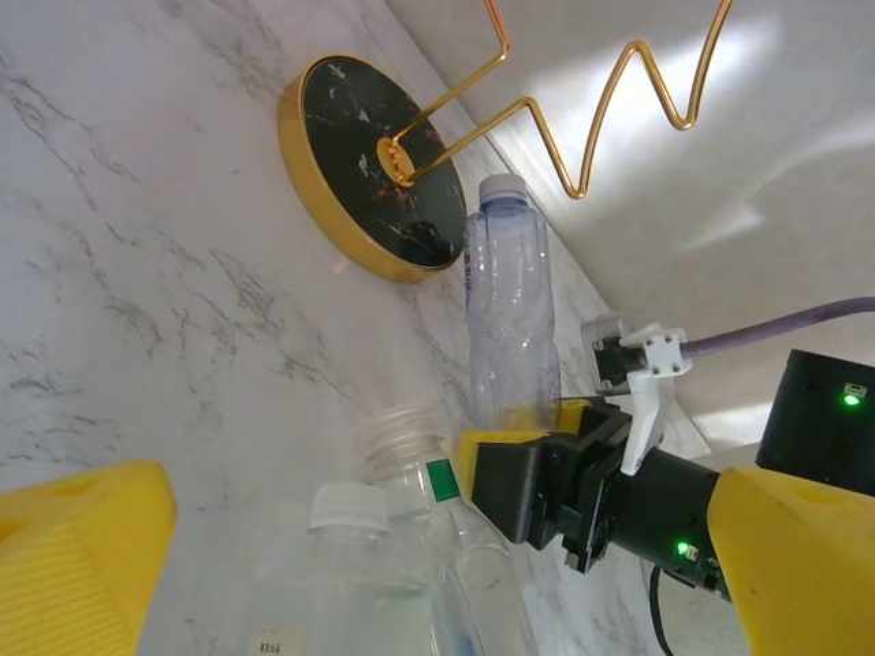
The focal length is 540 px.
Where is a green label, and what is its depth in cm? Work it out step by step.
Location: (442, 477)
Edges: (438, 461), (448, 499)
Apparent span = sqrt((448 - 438)**2 + (499 - 461)**2) = 39 px
True span ~ 1.8 cm
Distance = focal length * true span / apparent span = 540 * 1.8 / 39 = 24.9 cm
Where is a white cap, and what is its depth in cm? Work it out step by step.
Location: (342, 504)
Edges: (314, 504), (386, 507)
Apparent span = sqrt((386 - 314)**2 + (507 - 504)**2) = 72 px
True span ~ 2.9 cm
Distance = focal length * true span / apparent span = 540 * 2.9 / 72 = 21.8 cm
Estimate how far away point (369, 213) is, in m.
0.312
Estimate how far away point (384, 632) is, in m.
0.209
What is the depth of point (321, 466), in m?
0.253
